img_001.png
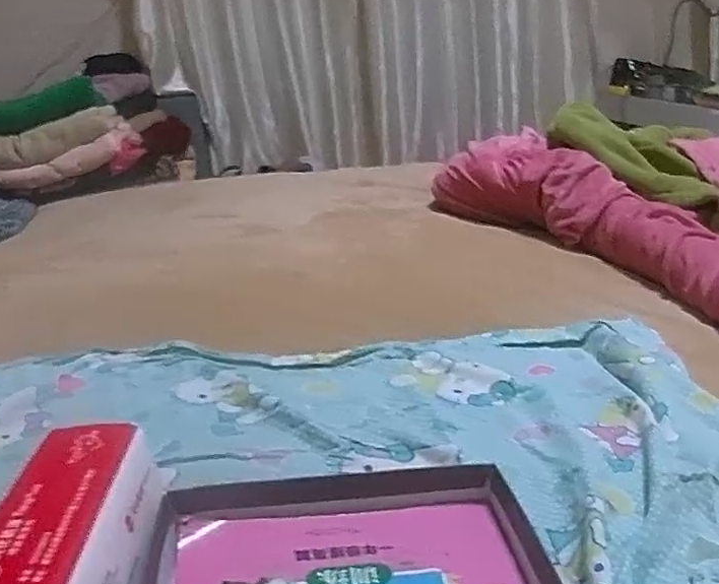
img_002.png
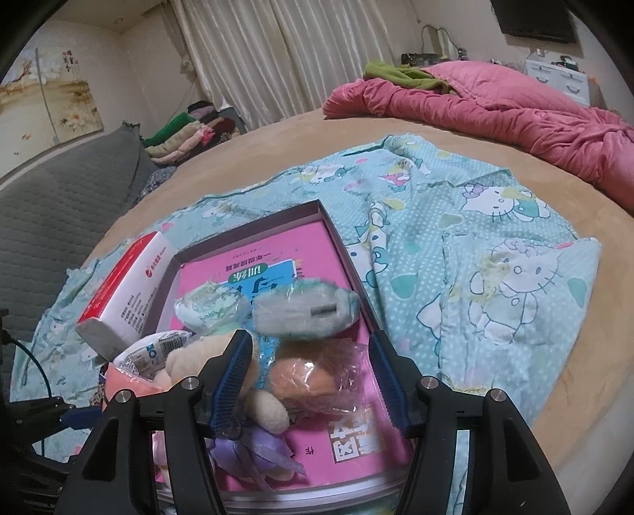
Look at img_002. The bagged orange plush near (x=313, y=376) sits 0.4 feet from the camera.
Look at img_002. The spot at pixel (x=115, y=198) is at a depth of 3.3 feet.
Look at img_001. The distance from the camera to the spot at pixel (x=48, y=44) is 8.2 feet.
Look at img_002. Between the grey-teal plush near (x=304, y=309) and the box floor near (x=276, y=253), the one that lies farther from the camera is the box floor.
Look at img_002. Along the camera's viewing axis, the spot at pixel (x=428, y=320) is 0.6 feet out.
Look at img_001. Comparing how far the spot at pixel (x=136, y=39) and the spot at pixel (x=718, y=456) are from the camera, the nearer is the spot at pixel (x=718, y=456).
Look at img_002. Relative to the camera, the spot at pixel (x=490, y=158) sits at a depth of 1.1 feet.
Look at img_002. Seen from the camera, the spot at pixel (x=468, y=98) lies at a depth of 1.6 feet.
